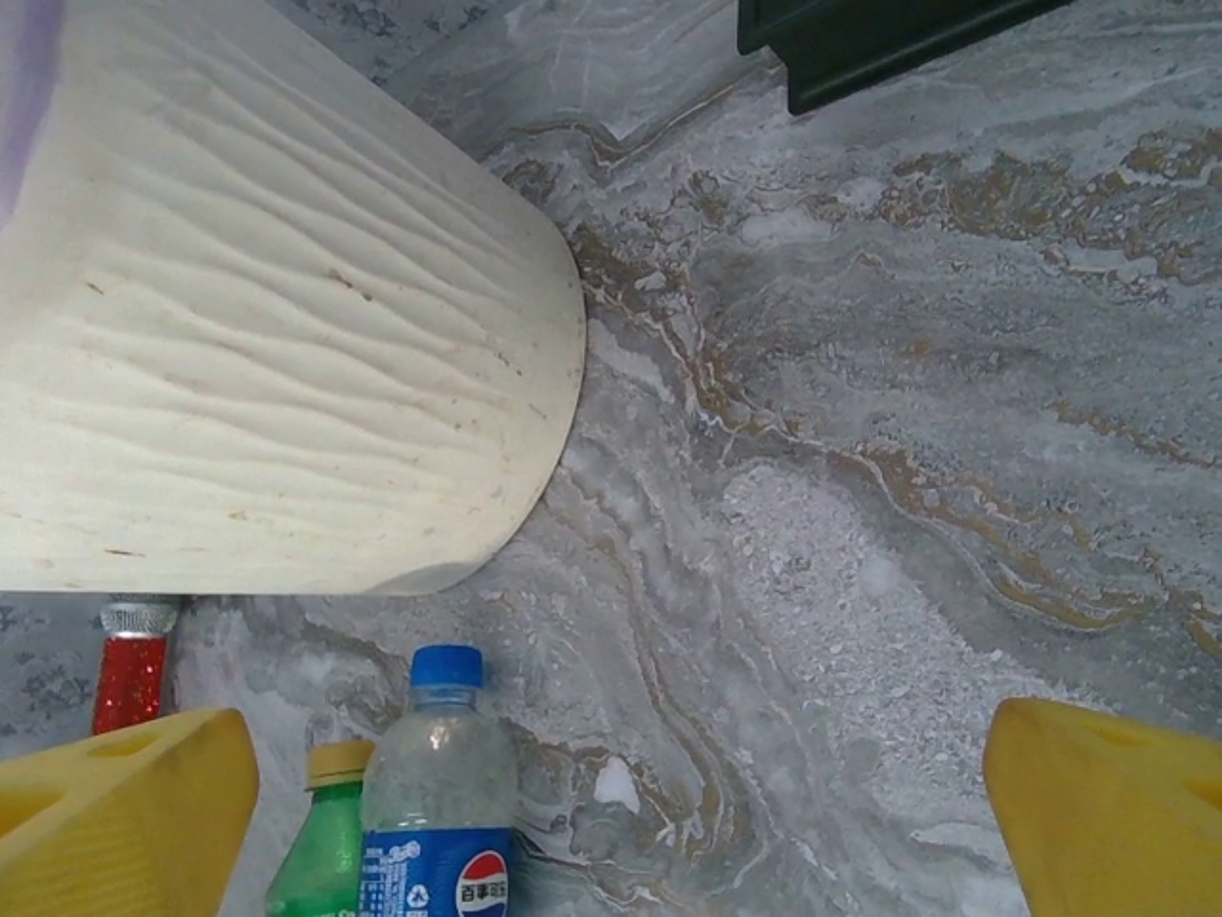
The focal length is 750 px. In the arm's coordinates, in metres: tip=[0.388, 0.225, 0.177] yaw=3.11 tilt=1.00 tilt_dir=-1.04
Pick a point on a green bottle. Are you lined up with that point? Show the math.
Green bottle: at (316, 883)
Going straight down, the gripper lands at: (985, 728)
Error right in the picture ≈ -0.243 m
Error up in the picture ≈ -0.053 m
Picture right, in the arm's axes = (cos(yaw), sin(yaw)) = (cos(3.11), sin(3.11)) = (-1.000, 0.032)
Picture up, in the arm's axes = (-sin(yaw), cos(yaw)) = (-0.032, -1.000)
Move = error right × picture right + error up × picture up = -0.243 × (-1.000, 0.032) + (-0.053) × (-0.032, -1.000) = (0.245, 0.045) m
New position = tip + move = (0.388, 0.225) + (0.245, 0.045) = (0.633, 0.270) m
Length of the move = √(0.245² + 0.045²) = 0.249 m
Lined up (within 0.02 m)? 0.249 ≥ 0.02, so no
